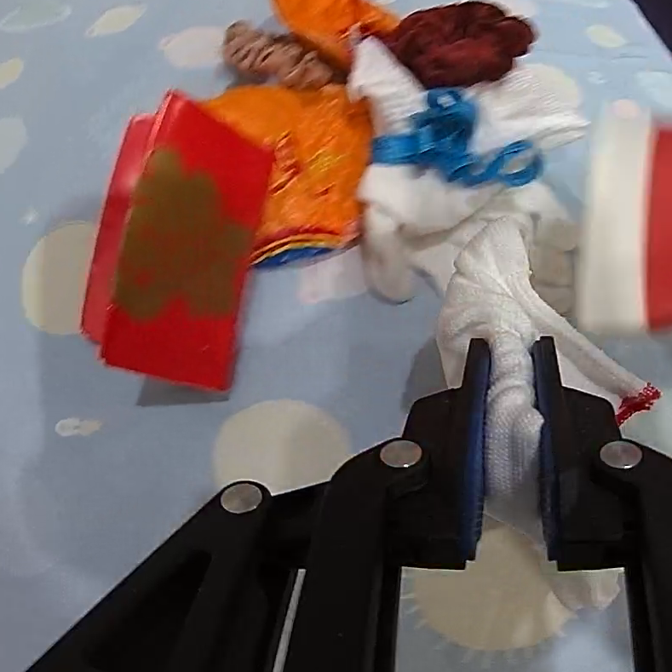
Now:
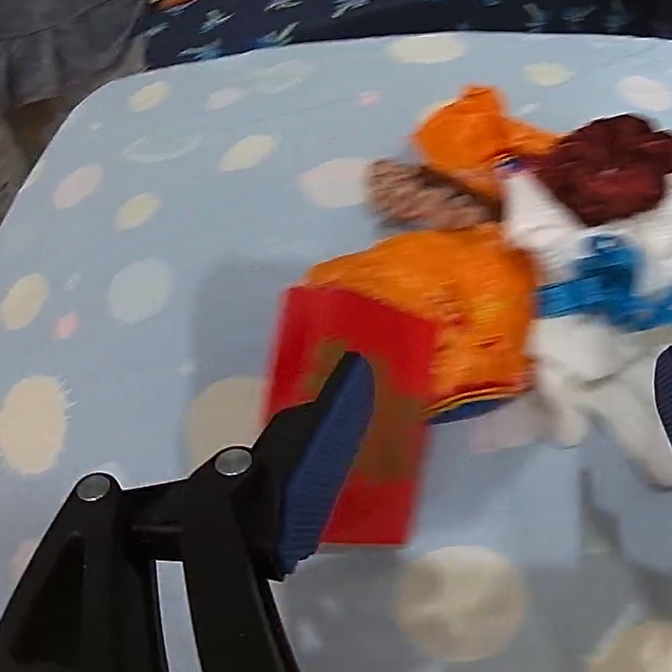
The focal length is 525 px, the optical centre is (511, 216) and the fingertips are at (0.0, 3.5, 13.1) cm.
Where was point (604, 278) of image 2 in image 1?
[438, 128]
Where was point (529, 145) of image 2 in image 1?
[383, 22]
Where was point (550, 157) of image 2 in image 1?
[401, 27]
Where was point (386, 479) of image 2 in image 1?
[208, 314]
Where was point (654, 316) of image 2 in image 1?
[486, 173]
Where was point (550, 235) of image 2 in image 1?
[391, 89]
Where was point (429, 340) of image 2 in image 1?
[262, 174]
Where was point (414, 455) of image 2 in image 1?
[239, 296]
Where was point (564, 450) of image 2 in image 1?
[390, 306]
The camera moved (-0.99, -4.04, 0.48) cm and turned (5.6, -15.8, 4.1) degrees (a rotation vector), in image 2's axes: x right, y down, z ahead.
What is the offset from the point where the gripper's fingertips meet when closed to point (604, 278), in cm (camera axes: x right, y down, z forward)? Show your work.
Match in image 1: (438, 128)
Lens distortion: small
With the camera's turn undone = (438, 128) rotated by (-5.6, 15.8, -4.1) degrees = (579, 181)
Shift in y = 181 − 278 = -97 px
Pixels from centre = 181 − 216 = -35 px
Depth = (focal length × move down − pixels from centre × move ahead) ÷ shift = (525 × (-4.04) − (-35) × 0.48) ÷ (-97) = (-2121 − (-16.8)) ÷ (-97) = -2104.2 ÷ (-97) = 21.7 cm
Right of the camera = (x − centre x) × depth ÷ focal length = (604 − 511) × 21.7 ÷ 525 = 3.8 cm
Down from the camera = (y − centre y) × depth ÷ focal length = (278 − 216) × 21.7 ÷ 525 = 2.6 cm
From the fingertips = (right, down, depth) − fingertips = (3.8, 2.6, 21.7) − (0.0, 3.5, 13.1) = (3.8, -0.9, 8.6) cm
Would closing now pinch that exact spot? no
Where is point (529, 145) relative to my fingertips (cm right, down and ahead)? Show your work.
Match in image 1: (383, 22)
Lens distortion: too large to triangulate
Depth by eye ≈ 29.6 cm
Right of the camera = (x − centre x) × depth ÷ focal length = (529 − 511) × 29.6 ÷ 525 = 1.0 cm
Down from the camera = (y − centre y) × depth ÷ focal length = (145 − 216) × 29.6 ÷ 525 = -4.0 cm
From the fingertips = (right, down, depth) − fingertips = (1.0, -4.0, 29.6) − (0.0, 3.5, 13.1) = (1.0, -7.5, 16.5) cm
Would closing now pinch that exact spot? no
